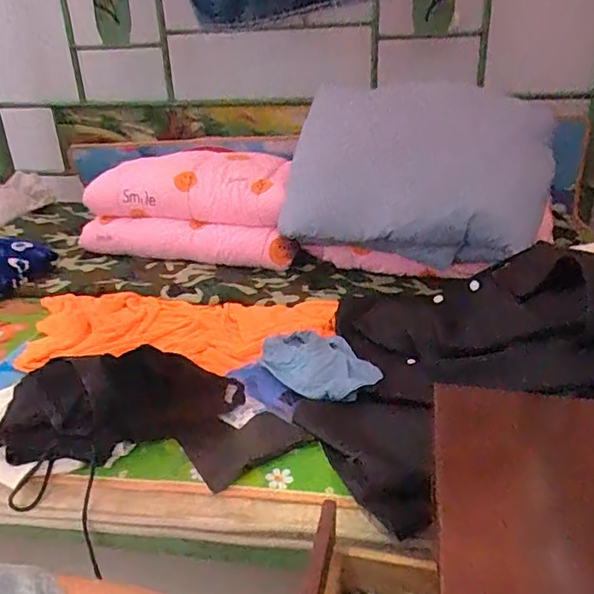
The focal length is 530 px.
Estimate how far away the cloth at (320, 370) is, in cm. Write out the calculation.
Edges: (259, 359), (382, 377)
Physical size ≈ 25.1 cm
Size in pixels = √((382 - 259)² + (377 - 359)²) = 124 px
Distance = focal length · physical size / size in pixels = 530 · 25.1 / 124 = 107.3 cm
